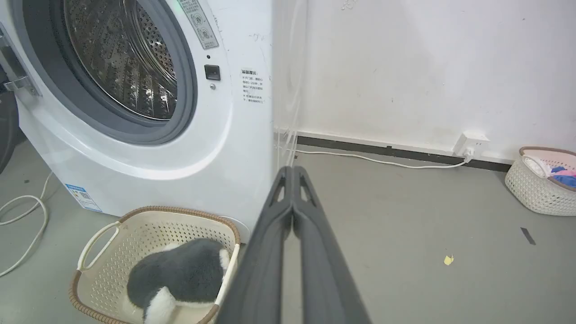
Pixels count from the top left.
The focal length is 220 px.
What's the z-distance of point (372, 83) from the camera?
Relative to the camera, point (372, 83) sits at a depth of 79.2 centimetres.
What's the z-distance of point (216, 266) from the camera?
Relative to the camera, point (216, 266) sits at a depth of 47.1 centimetres.
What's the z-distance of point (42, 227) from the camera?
Relative to the camera, point (42, 227) sits at a depth of 63.1 centimetres.
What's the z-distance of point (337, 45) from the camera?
Relative to the camera, point (337, 45) sits at a depth of 73.9 centimetres.
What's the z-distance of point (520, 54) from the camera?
Relative to the camera, point (520, 54) sits at a depth of 66.4 centimetres.
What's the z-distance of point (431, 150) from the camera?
Relative to the camera, point (431, 150) sits at a depth of 89.9 centimetres.
